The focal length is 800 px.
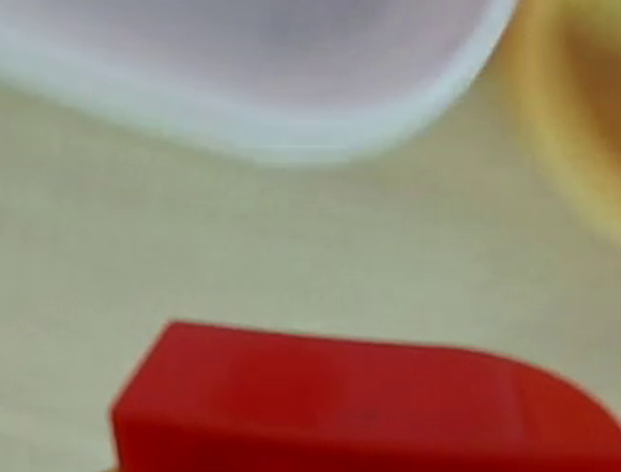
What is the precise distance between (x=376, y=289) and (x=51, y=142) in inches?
4.20

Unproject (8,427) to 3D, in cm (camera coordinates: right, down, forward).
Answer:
(-9.8, 6.4, 23.8)

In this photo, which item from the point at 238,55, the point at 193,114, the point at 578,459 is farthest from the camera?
the point at 238,55

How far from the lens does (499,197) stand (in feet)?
0.787

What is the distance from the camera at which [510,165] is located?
0.239m

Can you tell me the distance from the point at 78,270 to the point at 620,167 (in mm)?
170

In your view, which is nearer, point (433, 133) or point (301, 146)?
point (301, 146)

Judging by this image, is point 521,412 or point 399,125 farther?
point 399,125

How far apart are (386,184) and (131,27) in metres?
0.088

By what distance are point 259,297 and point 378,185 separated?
0.160 feet

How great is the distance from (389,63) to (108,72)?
76 mm

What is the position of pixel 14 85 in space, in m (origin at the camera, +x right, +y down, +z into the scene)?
(-0.089, -0.042, 0.222)

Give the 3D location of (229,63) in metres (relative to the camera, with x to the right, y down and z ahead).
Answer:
(-0.023, -0.049, 0.224)

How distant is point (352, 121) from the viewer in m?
0.166

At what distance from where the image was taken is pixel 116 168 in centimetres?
22.9

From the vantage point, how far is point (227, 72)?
225 mm

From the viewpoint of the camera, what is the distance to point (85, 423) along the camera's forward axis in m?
0.240

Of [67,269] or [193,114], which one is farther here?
[67,269]

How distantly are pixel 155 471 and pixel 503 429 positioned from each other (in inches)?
1.17

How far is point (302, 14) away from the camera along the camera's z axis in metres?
0.223

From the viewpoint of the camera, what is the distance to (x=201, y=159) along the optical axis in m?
0.230

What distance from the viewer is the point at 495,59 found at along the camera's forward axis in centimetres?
23.2

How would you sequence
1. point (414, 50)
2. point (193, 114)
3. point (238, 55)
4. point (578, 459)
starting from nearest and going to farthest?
point (578, 459)
point (193, 114)
point (414, 50)
point (238, 55)
